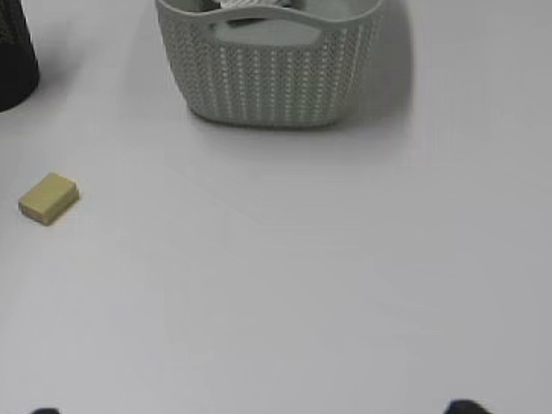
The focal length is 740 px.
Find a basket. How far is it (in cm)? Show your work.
Location: (286, 69)
Edges: (166, 49), (370, 49)
Apparent size = 370 − 166 = 204 px
Physical size ≈ 13.1 cm
Distance = focal length × physical size / apparent size = 740 × 13.1 / 204 = 47.5 cm
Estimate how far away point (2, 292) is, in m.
0.433
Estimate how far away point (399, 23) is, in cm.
59.2
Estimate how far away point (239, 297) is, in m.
0.430
